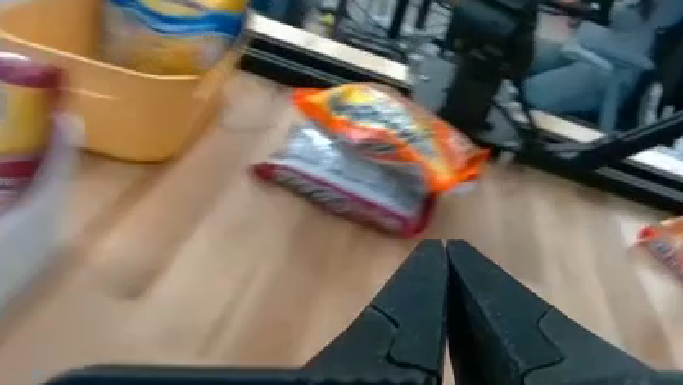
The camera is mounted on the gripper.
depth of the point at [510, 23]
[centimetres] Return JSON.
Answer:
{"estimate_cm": 48.9}
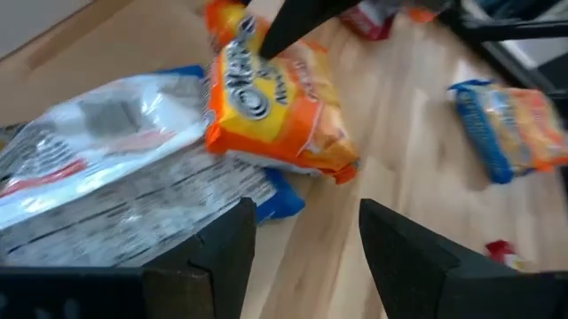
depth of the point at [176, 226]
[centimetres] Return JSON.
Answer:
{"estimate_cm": 12.5}
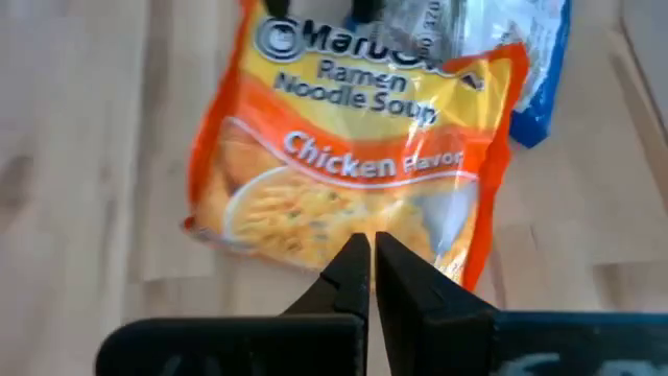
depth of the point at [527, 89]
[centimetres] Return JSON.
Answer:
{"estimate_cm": 16.0}
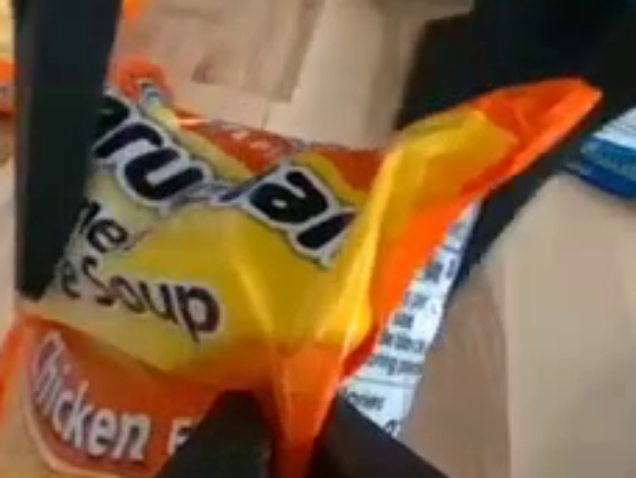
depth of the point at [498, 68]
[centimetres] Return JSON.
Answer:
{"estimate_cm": 16.2}
